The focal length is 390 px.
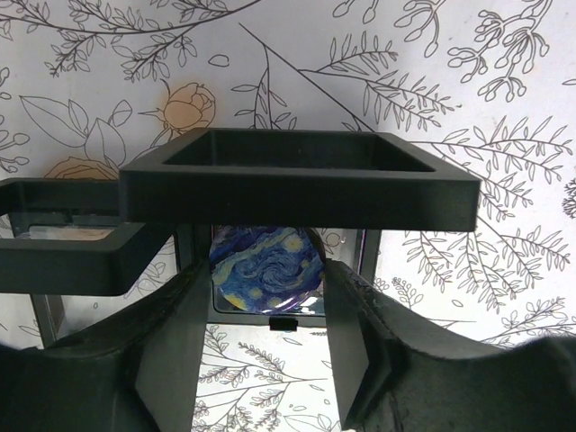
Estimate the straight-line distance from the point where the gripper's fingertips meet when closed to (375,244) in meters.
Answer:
0.041

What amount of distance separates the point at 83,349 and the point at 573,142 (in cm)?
16.6

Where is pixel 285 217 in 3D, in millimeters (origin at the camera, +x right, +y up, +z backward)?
(-1, 0, -74)

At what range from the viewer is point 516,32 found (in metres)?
0.128

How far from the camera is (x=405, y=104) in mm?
136

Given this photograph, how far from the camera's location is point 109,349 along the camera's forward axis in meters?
0.062

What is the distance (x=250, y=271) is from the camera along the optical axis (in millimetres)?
143

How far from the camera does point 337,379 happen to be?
118mm

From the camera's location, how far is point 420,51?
0.426ft

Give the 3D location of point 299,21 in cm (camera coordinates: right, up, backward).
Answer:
(0.4, 6.3, -12.5)

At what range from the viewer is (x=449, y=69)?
13.2 centimetres

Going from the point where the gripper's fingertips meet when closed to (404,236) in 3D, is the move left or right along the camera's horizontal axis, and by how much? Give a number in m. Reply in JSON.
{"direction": "right", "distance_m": 0.053}

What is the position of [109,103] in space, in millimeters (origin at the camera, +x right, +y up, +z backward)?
(-63, 40, -135)

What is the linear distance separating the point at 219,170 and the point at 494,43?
110mm

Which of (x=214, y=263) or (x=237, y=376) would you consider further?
(x=237, y=376)

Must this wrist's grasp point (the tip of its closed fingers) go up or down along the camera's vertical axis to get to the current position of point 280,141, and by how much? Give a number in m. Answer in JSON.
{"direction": "up", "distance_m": 0.045}

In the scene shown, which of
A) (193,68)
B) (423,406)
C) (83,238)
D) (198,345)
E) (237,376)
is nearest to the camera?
(423,406)

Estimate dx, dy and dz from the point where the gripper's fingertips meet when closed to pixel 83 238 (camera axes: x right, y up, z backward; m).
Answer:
(-0.076, 0.011, -0.003)

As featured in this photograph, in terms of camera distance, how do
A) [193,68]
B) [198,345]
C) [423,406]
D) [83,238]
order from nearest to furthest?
[423,406] < [198,345] < [193,68] < [83,238]

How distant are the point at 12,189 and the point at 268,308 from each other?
10.2 centimetres

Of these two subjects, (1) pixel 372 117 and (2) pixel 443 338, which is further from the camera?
(1) pixel 372 117

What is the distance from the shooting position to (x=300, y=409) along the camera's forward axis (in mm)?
192

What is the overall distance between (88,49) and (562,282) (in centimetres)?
20.5

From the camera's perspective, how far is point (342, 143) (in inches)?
5.07

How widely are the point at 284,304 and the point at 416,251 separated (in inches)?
2.28

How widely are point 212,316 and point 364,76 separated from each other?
4.26 inches

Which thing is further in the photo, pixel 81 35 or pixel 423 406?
pixel 81 35
